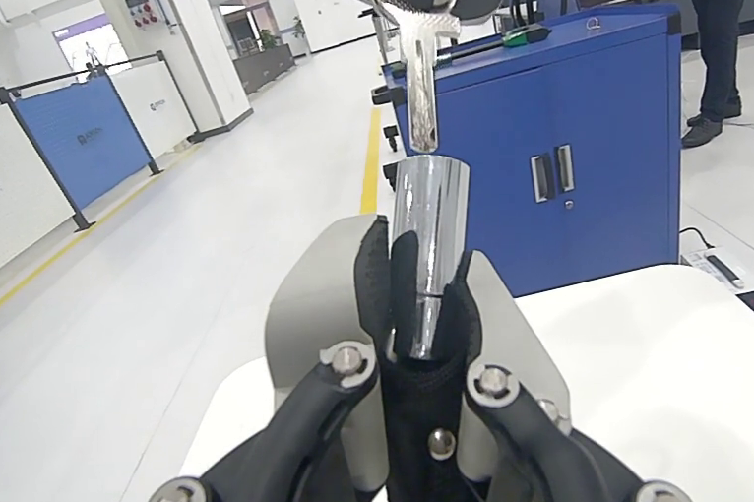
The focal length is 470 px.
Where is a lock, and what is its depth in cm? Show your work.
Pixel: (430, 250)
Edges: (419, 353), (433, 154)
Apparent size = √((433 − 419)² + (353 − 154)²) = 199 px
Physical size ≈ 5.1 cm
Depth = focal length × physical size ÷ apparent size = 470 × 5.1 ÷ 199 = 12.0 cm
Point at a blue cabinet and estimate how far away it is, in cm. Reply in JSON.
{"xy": [597, 150], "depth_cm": 107.7}
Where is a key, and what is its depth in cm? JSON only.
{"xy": [422, 82], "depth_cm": 13.5}
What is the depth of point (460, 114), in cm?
100.7
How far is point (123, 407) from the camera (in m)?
1.607
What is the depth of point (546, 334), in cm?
51.5
